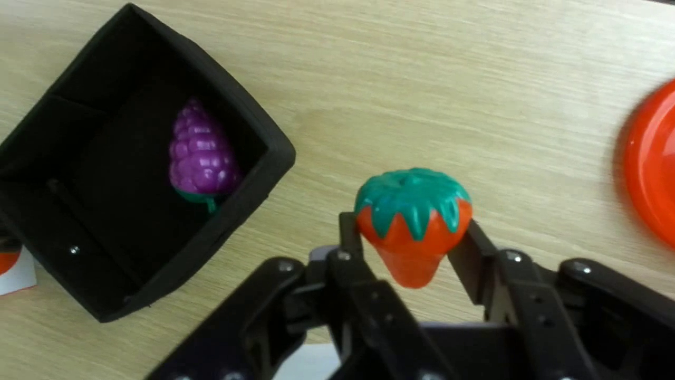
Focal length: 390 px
1. Camera-to-strawberry at [414, 245] range? Report lengths in inches. Round it.
6 in
2. Camera-to-wooden table at [448, 78] range? Report lengths in inches. Round it.
11 in
3. Camera-to-surface at [192, 318] range? Report lengths in inches. Round it.
12 in
